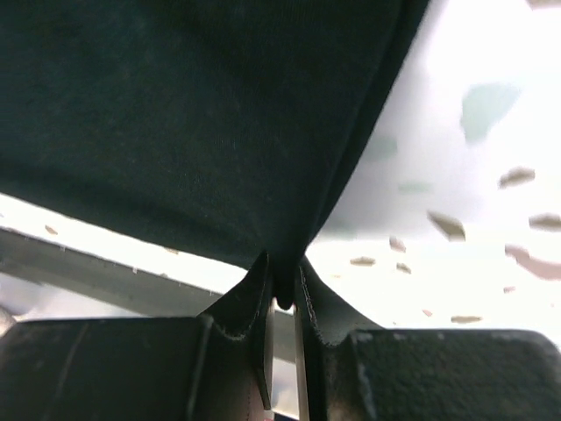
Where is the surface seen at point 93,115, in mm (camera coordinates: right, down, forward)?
(-69, -36, 121)

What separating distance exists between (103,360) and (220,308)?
54 millimetres

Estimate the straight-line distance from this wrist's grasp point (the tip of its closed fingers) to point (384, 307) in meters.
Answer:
0.080

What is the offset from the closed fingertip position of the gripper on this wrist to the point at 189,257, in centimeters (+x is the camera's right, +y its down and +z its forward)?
(-6.0, 0.8, 6.8)

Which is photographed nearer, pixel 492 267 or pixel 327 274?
pixel 492 267

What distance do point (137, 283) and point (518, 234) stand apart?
272mm

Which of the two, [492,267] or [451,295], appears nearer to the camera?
[492,267]

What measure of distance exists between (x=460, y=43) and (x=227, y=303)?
0.272 ft

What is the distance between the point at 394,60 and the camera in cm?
8.0

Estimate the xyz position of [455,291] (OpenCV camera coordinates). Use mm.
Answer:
(79, 35, 160)

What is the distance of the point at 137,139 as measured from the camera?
12.3 cm

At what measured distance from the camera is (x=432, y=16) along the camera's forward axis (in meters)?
0.075

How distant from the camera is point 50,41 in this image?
0.102 meters

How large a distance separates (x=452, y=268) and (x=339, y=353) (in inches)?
5.08

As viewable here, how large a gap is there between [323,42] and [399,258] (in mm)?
101

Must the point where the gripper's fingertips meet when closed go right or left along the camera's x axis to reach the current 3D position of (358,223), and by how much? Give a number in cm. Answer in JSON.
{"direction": "right", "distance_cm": 3.0}

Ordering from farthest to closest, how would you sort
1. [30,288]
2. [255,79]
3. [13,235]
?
[30,288] > [13,235] > [255,79]

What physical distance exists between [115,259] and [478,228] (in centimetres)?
24.6

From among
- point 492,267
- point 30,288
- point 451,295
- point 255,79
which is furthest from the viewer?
point 30,288

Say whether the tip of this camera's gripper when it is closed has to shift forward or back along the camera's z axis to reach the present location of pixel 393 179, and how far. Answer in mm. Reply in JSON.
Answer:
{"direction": "back", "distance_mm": 33}

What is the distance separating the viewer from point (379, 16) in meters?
0.074

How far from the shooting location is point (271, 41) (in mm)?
84

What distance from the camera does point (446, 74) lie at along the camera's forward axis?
0.274 ft

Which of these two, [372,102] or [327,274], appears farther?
[327,274]

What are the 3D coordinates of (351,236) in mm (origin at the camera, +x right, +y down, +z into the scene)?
(28, 9, 149)

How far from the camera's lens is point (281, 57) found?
0.086 metres

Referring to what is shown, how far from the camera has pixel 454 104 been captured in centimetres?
8.9
